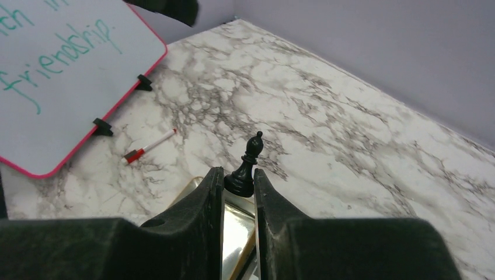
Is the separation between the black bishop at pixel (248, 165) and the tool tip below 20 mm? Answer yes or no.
yes
